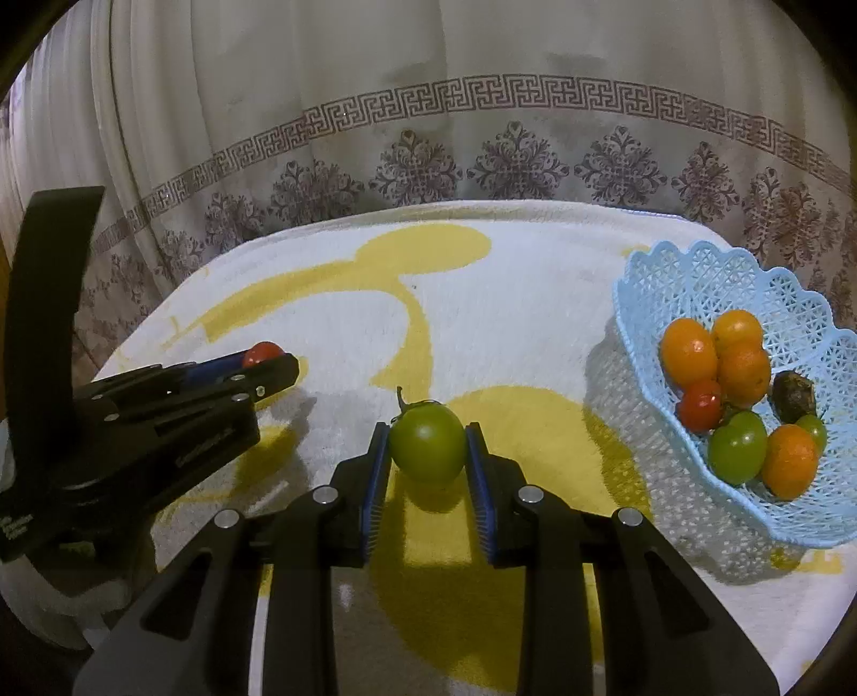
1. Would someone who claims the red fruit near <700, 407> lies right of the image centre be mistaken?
No.
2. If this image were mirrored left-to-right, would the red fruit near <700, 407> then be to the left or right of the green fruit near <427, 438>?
Left.
